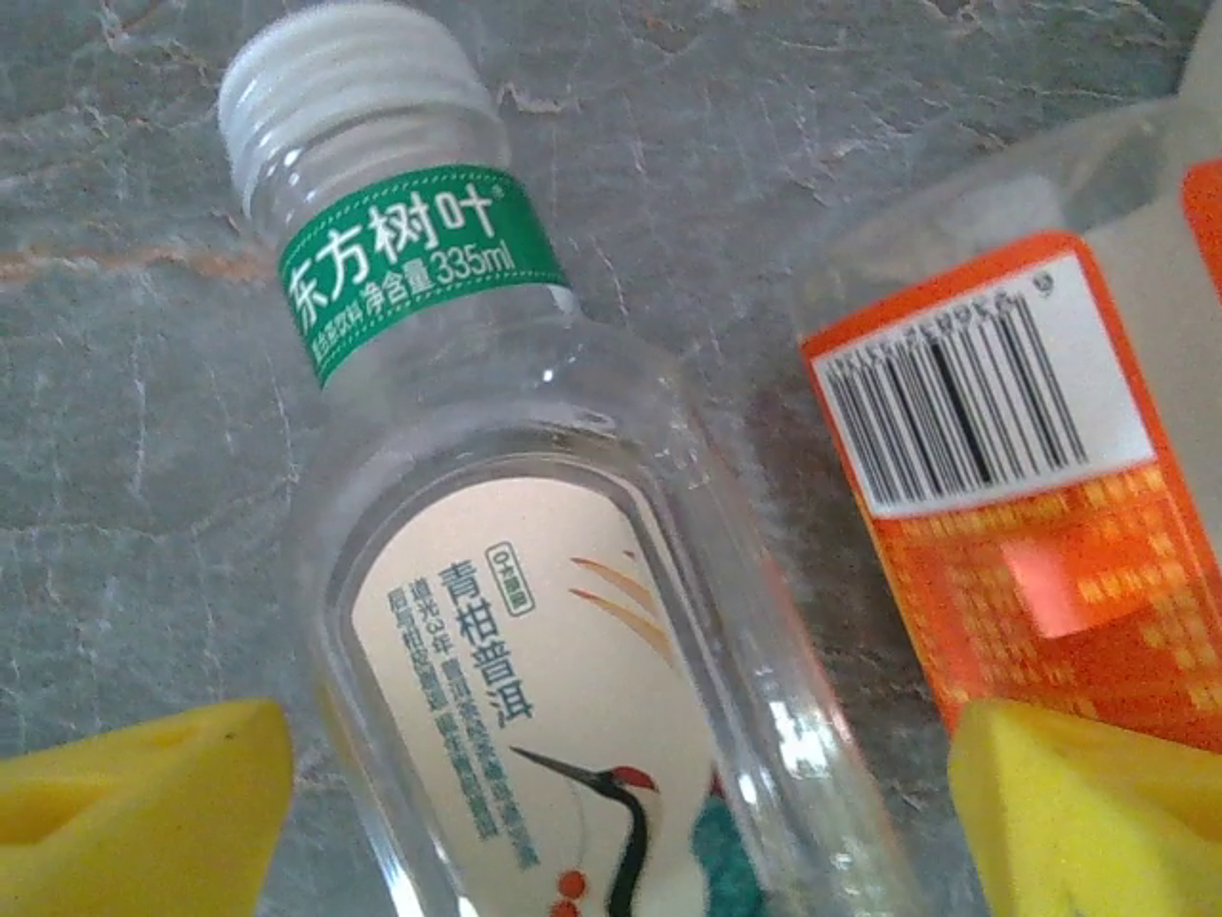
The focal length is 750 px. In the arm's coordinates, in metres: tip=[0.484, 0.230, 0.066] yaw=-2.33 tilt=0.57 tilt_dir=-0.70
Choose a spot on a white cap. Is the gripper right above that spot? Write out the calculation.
White cap: pixel (333, 65)
Going straight down, the gripper lands at: (621, 733)
Gap right in the image: about -0.038 m
Gap up in the image: about 0.088 m
Image right, in the arm's axes = (cos(yaw), sin(yaw)) = (cos(-2.33), sin(-2.33)) = (-0.688, -0.725)
Image up, in the arm's axes = (-sin(yaw), cos(yaw)) = (0.725, -0.688)
Move = gap right * image right + gap up * image up = -0.038 * (-0.688, -0.725) + 0.088 * (0.725, -0.688) = (0.090, -0.033) m
Goal = tip + move = (0.484, 0.230) + (0.090, -0.033) = (0.574, 0.197) m
Length of the move = sqrt(0.090^2 + (-0.033)^2) = 0.096 m
Lined up (within 0.02 m)? 0.096 >= 0.02, so no
